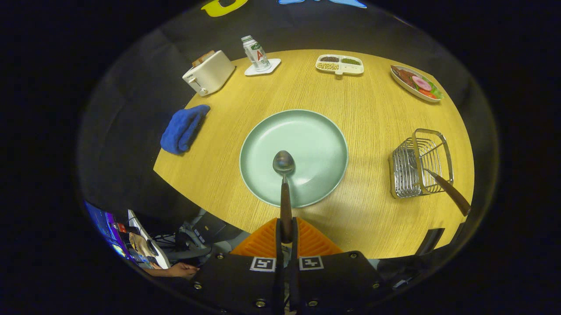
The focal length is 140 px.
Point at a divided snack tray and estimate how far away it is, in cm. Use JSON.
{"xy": [339, 64], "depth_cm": 33.3}
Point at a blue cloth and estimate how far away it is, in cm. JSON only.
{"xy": [183, 128], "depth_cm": 33.1}
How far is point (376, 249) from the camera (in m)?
0.16
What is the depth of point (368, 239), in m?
0.17
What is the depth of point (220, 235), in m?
0.68
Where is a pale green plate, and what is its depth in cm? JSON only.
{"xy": [320, 131], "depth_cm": 26.5}
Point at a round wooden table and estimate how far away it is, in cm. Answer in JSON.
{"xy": [377, 109], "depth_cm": 25.9}
